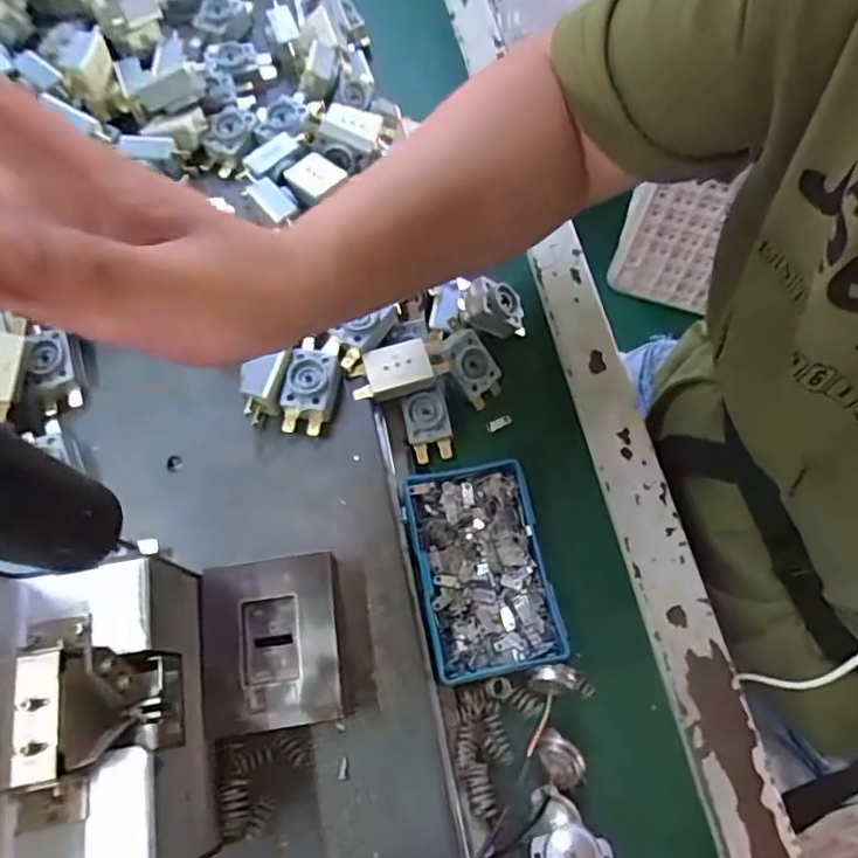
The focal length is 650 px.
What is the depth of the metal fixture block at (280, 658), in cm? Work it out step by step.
Edge pixels: (276, 558), (276, 731)
Real size ≈ 8.7 cm
Apparent size = 731 − 558 = 173 px
Distance = focal length × real size / apparent size = 650 × 8.7 / 173 = 32.7 cm
